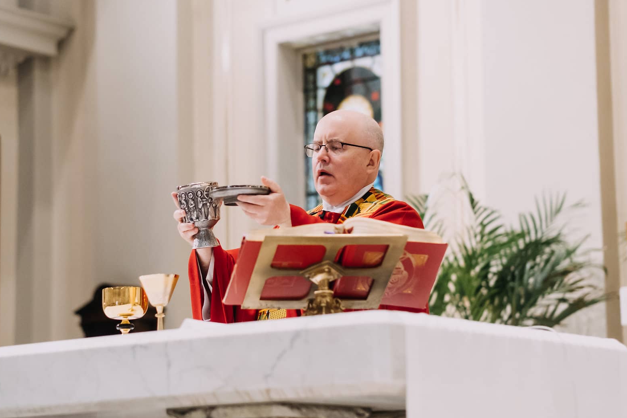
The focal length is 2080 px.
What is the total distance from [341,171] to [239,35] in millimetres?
7369

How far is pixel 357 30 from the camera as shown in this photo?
13.2m

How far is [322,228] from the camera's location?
4.09 m

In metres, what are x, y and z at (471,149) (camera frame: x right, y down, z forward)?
(0.90, -0.34, 11.90)

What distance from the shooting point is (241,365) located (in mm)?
3488

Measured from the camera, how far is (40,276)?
14726 millimetres

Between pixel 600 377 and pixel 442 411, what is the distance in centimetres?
128

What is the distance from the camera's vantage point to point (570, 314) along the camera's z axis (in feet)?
33.2

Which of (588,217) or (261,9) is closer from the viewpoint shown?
(588,217)

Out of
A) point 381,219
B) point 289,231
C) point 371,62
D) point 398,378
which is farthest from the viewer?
point 371,62

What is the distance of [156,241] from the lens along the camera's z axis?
13.6 metres

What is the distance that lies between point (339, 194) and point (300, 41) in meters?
6.87

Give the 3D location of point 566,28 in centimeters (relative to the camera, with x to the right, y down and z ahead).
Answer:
(136, -97, 1117)

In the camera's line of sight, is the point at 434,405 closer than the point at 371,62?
Yes

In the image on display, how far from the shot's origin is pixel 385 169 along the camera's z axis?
499 inches

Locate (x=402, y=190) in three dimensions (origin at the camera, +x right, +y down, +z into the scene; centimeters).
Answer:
(53, -11, 1235)

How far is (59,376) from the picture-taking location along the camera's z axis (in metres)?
3.93

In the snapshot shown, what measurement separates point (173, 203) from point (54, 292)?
142cm

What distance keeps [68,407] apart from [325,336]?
29.4 inches

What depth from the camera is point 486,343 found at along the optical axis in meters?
3.82

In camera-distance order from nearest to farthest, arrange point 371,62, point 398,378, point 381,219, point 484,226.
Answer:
point 398,378 < point 381,219 < point 484,226 < point 371,62

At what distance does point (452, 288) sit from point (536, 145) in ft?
4.11
